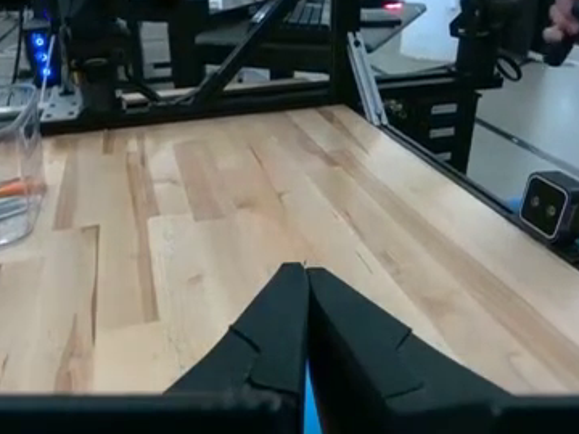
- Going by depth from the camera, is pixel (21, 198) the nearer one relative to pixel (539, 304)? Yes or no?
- No
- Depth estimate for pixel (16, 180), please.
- Approximately 45.1 cm
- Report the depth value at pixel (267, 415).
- Approximately 3.5 cm
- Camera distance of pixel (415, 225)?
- Approximately 38.1 cm
